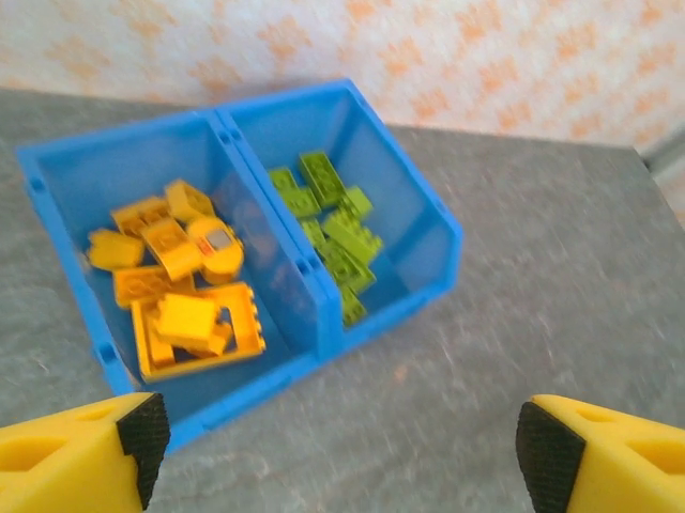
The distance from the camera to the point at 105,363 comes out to 0.255 meters.
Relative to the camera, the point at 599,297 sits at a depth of 0.556 meters.
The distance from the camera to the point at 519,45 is 0.518 meters.
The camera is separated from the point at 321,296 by 0.316 meters.
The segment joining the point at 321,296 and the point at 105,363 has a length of 0.148 meters.
